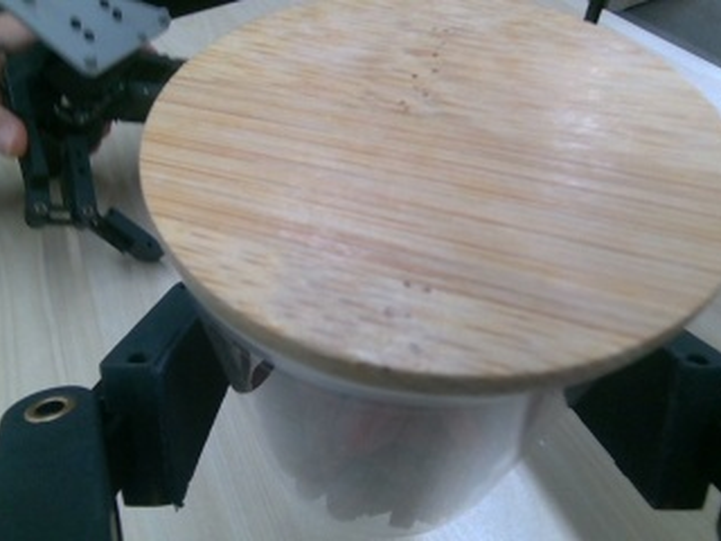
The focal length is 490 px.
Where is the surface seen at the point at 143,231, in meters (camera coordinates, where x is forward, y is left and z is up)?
(0.290, 0.131, 0.024)

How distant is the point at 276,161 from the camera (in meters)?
0.062

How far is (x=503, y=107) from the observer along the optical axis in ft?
0.228

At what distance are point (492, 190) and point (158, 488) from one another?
0.202 ft

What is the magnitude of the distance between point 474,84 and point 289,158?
0.031 meters

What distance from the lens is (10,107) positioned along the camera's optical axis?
0.257 metres

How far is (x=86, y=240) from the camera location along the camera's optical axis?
0.307 metres

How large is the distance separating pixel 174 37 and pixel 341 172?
1.638 ft

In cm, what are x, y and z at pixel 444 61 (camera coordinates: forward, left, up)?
(7.5, -1.3, 3.2)

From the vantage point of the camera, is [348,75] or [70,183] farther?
[70,183]

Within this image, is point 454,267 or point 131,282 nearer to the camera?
point 454,267

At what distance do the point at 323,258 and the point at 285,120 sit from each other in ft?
0.079

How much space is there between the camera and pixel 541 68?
75mm

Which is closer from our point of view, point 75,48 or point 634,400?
point 634,400

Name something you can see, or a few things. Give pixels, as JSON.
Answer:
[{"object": "clear jar", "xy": [399, 463]}]

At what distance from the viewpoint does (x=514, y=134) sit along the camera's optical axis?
66 mm

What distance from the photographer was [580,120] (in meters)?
0.068

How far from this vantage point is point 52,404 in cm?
6.4
